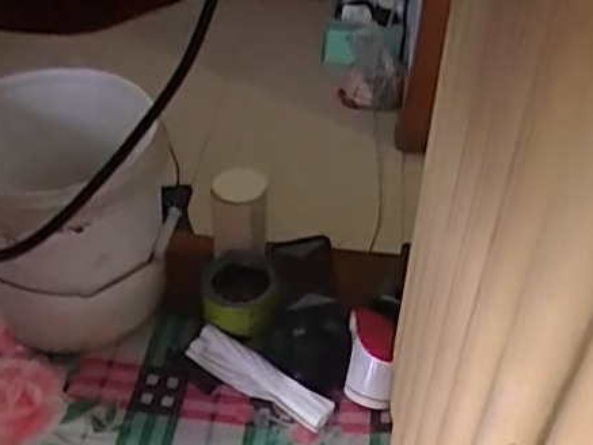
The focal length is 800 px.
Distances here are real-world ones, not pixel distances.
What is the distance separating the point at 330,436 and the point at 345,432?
0.062ft

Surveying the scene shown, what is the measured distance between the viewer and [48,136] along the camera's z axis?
988 mm

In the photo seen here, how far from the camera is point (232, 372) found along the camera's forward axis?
92.8 cm

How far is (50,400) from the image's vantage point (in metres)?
0.896

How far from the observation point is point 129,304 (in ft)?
2.999

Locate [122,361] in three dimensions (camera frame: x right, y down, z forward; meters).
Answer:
(-0.206, 0.165, 0.936)

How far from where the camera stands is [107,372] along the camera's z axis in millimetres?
929

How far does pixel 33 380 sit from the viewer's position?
908 mm

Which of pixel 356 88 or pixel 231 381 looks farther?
pixel 356 88

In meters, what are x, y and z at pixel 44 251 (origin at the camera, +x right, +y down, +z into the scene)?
(-0.261, 0.030, 0.813)

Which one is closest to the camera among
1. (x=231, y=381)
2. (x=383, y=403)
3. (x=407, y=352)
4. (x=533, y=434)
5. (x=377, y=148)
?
(x=533, y=434)

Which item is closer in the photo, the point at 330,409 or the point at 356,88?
the point at 330,409

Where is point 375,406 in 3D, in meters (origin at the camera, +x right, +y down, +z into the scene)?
(0.083, 0.194, 0.848)

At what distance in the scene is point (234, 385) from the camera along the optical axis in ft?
3.017

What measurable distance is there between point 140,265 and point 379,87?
1.297m

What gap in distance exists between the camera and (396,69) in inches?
80.63

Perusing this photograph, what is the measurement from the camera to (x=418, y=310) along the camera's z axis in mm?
611

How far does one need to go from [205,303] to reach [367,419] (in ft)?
0.786

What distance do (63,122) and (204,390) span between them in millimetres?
369

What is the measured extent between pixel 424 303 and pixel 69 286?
41.7 centimetres

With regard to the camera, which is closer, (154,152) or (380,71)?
(154,152)

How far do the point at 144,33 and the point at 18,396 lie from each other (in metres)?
0.900

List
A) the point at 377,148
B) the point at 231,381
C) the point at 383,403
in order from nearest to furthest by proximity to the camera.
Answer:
1. the point at 383,403
2. the point at 231,381
3. the point at 377,148
